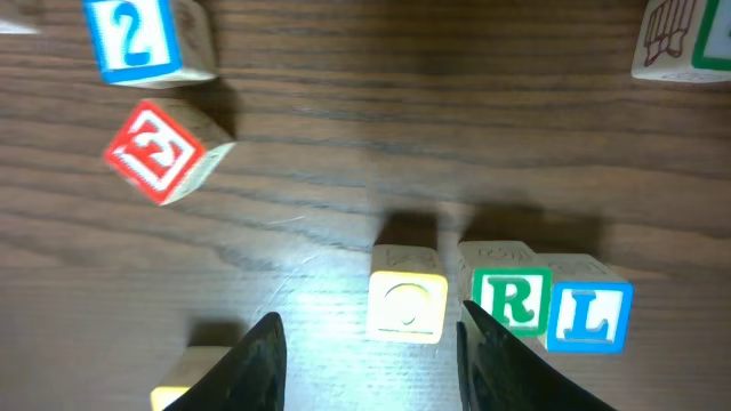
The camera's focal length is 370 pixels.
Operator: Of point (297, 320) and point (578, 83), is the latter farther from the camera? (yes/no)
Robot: no
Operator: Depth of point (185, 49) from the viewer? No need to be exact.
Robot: roughly 134 mm
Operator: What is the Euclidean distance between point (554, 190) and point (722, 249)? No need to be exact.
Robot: roughly 81 mm
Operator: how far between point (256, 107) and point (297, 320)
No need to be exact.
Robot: roughly 103 mm
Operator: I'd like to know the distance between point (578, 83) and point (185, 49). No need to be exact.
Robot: roughly 155 mm
